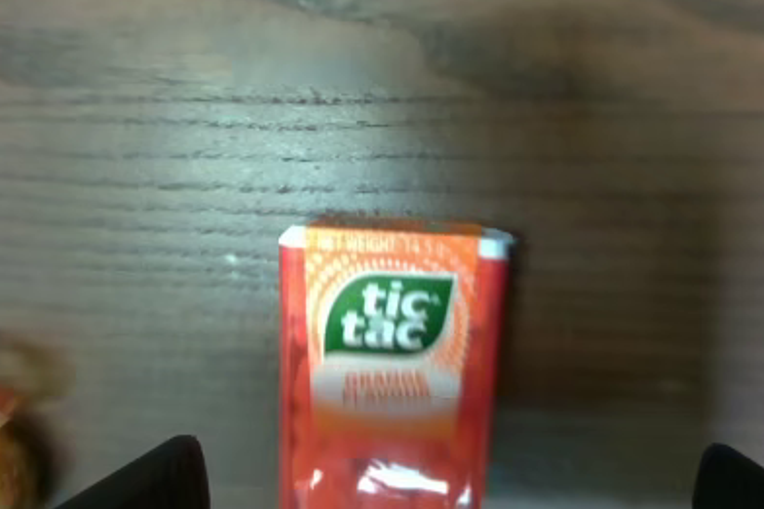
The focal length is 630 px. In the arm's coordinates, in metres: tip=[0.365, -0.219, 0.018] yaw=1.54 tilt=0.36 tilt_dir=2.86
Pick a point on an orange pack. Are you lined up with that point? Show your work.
Orange pack: at (392, 283)
Spot straight below the gripper: (436, 450)
Error right in the image: about -0.007 m
Error up in the image: about 0.029 m
Image right, in the arm's axes = (cos(yaw), sin(yaw)) = (cos(1.54), sin(1.54)) = (0.031, 1.000)
Image up, in the arm's axes = (-sin(yaw), cos(yaw)) = (-1.000, 0.031)
Move = error right * image right + error up * image up = -0.007 * (0.031, 1.000) + 0.029 * (-1.000, 0.031) = (-0.029, -0.006) m
New position = tip + move = (0.365, -0.219) + (-0.029, -0.006) = (0.336, -0.225) m
Length of the move = sqrt((-0.029)^2 + (-0.006)^2) = 0.030 m
Lined up (within 0.02 m)? 0.030 >= 0.02, so no
